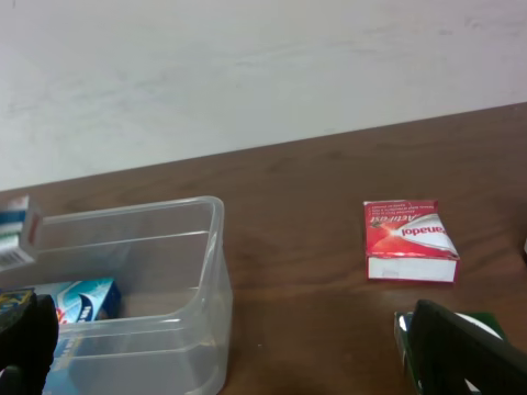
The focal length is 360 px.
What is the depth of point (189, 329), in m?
0.194
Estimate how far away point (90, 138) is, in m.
0.617
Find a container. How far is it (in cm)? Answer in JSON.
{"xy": [154, 351], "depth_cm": 20.4}
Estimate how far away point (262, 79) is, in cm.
56.4
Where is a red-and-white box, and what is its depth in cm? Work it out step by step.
Position in the image: (410, 250)
Edge pixels: (366, 241), (450, 241)
Size in the image = 450 - 366 = 84 px
Real size ≈ 6.7 cm
Distance = focal length * real size / size in the image = 360 * 6.7 / 84 = 28.7 cm
